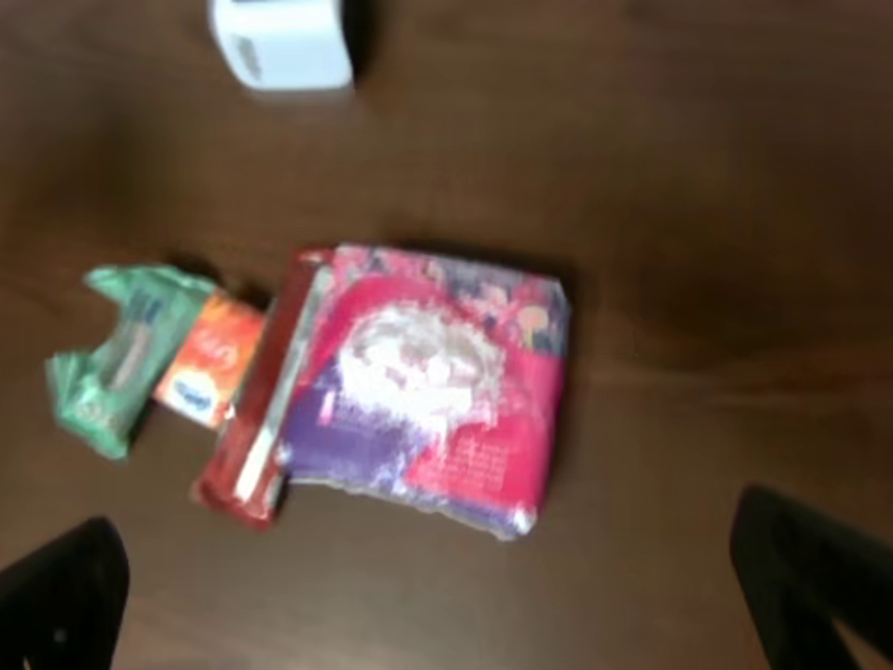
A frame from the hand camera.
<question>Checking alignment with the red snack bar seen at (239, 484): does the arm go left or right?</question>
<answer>Pretty sure it's left.</answer>
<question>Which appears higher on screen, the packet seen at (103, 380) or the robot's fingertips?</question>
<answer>In the camera image, the packet seen at (103, 380) appears higher than the robot's fingertips.</answer>
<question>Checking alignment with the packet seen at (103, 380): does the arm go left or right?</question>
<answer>Pretty sure it's left.</answer>
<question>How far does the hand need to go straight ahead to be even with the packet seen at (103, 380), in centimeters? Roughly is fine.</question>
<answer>24 cm along the approach axis.</answer>
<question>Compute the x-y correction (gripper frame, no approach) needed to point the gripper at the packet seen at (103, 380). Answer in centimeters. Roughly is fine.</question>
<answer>The alignment correction needed for the packet seen at (103, 380) in gripper coordinates is 18 cm to the left and 10 cm down.</answer>
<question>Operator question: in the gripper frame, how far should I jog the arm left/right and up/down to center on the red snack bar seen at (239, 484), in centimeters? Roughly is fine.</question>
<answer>You'd move 10 cm to the left and 14 cm down.</answer>
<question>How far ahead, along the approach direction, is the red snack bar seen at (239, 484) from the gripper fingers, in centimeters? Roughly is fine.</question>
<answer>20 cm along the approach axis.</answer>
